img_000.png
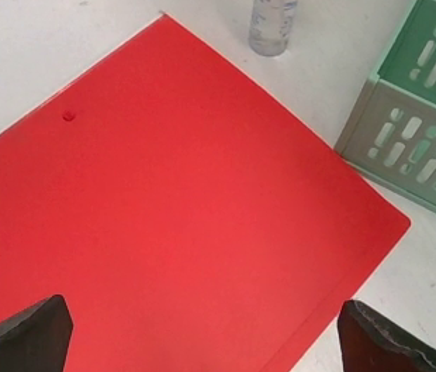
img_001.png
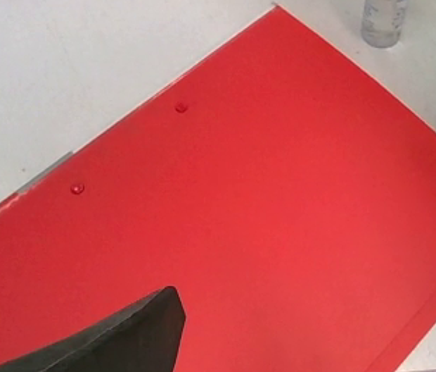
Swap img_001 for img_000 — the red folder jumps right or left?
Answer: left
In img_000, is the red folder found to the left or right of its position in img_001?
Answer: left
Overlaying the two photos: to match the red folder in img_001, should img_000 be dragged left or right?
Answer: right
